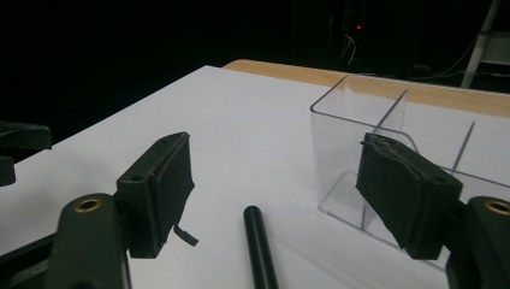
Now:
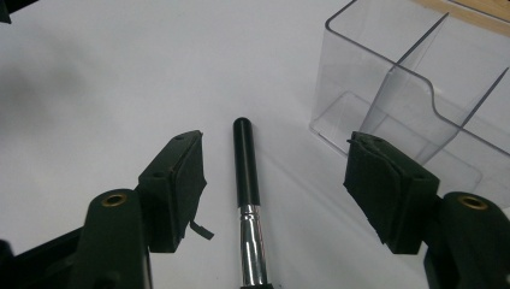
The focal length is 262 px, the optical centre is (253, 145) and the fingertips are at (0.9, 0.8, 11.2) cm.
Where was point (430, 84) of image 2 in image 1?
[409, 137]
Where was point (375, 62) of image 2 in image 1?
[359, 129]
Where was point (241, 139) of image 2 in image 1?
[252, 225]
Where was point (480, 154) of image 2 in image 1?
[480, 190]
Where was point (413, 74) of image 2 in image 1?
[393, 131]
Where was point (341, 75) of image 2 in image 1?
[336, 157]
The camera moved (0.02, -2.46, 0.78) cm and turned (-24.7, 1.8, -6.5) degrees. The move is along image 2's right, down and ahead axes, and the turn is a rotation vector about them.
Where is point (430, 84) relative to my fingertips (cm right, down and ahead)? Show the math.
In image 1: (409, 137)
Lens distortion: small
Corrected for the turn = (409, 137) rotated by (24.7, -1.8, 6.5) degrees = (419, 36)
Parallax in y = 36 - 84 = -48 px
Pixels from centre = 36 - 145 = -109 px
Depth = (focal length * move down - pixels from centre * move ahead) / parallax = (262 * (-2.46) - (-109) * 0.78) / (-48) = (-644.52 - (-85.02)) / (-48) = -559.5 / (-48) = 11.7 cm
Right of the camera = (x - centre x) * depth / focal length = (430 - 253) * 11.7 / 262 = 7.9 cm
Down from the camera = (y - centre y) * depth / focal length = (84 - 145) * 11.7 / 262 = -2.7 cm
From the fingertips = (right, down, depth) - fingertips = (7.9, -2.7, 11.7) - (0.9, 0.8, 11.2) = (7.0, -3.5, 0.5) cm
Between the fingers? no
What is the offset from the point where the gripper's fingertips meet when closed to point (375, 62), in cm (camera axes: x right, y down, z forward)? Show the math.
In image 1: (359, 129)
Lens distortion: small
Corrected for the turn = (359, 129) rotated by (24.7, -1.8, 6.5) degrees = (370, 20)
Parallax in y = 20 - 62 = -42 px
Pixels from centre = 20 - 145 = -125 px
Depth = (focal length * move down - pixels from centre * move ahead) / parallax = (262 * (-2.46) - (-125) * 0.78) / (-42) = (-644.52 - (-97.5)) / (-42) = -547.02 / (-42) = 13.0 cm
Right of the camera = (x - centre x) * depth / focal length = (375 - 253) * 13.0 / 262 = 6.1 cm
Down from the camera = (y - centre y) * depth / focal length = (62 - 145) * 13.0 / 262 = -4.1 cm
From the fingertips = (right, down, depth) - fingertips = (6.1, -4.1, 13.0) - (0.9, 0.8, 11.2) = (5.2, -4.9, 1.8) cm
Between the fingers? no
